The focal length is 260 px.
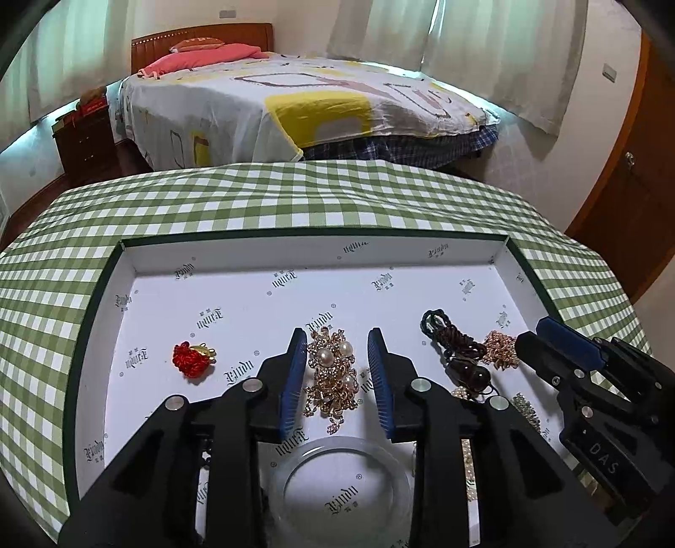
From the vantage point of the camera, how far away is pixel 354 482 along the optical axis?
10.1 centimetres

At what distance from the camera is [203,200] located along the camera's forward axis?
0.759 feet

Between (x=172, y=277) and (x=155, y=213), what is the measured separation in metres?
0.099

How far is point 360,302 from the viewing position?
177 mm

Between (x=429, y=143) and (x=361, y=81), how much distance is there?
0.274 meters

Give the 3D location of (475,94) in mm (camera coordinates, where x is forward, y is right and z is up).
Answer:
(1045, 763, 991)

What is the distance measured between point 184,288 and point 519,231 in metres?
0.377

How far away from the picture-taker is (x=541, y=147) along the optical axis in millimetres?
1004

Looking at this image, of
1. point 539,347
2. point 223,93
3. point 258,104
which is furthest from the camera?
point 223,93

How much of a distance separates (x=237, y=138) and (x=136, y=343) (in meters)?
0.336

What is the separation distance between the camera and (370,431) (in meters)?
0.121

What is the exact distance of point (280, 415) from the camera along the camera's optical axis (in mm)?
63

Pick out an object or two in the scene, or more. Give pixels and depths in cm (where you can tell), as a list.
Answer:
- box (295, 252): 17.9 cm
- gold clasp (204, 350): 13.1 cm
- clear glassy bangle (346, 479)

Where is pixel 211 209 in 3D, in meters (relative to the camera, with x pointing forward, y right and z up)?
(0.221, -0.120, 0.059)

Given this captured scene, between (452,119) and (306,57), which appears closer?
(452,119)

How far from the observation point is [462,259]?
8.49 inches

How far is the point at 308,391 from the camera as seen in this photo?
132mm

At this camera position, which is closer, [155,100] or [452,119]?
[155,100]
